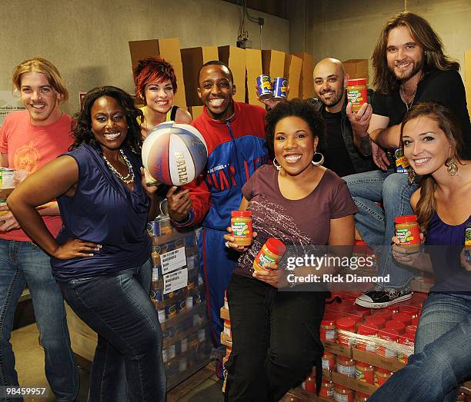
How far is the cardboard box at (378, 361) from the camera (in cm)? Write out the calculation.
Edges: (352, 353), (402, 367)
Physical span ≈ 24.6 cm
Span in the image = √((402 − 352)² + (367 − 353)²) = 52 px
Focal length ≈ 440 px
Depth = focal length × physical span ÷ span in the image = 440 × 24.6 ÷ 52 = 208.2 cm
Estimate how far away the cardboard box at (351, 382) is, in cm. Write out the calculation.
Edges: (331, 374), (375, 390)
Physical span ≈ 23.0 cm
Span in the image = √((375 − 331)² + (390 − 374)²) = 47 px
Depth = focal length × physical span ÷ span in the image = 440 × 23.0 ÷ 47 = 215.3 cm
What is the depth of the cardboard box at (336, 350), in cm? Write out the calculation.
Edges: (323, 345), (352, 353)
Physical span ≈ 14.7 cm
Span in the image = √((352 − 323)² + (353 − 345)²) = 30 px
Depth = focal length × physical span ÷ span in the image = 440 × 14.7 ÷ 30 = 215.6 cm
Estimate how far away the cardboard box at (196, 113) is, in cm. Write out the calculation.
Edges: (188, 109), (203, 109)
Physical span ≈ 15.7 cm
Span in the image = 203 − 188 = 15 px
Depth = focal length × physical span ÷ span in the image = 440 × 15.7 ÷ 15 = 460.5 cm
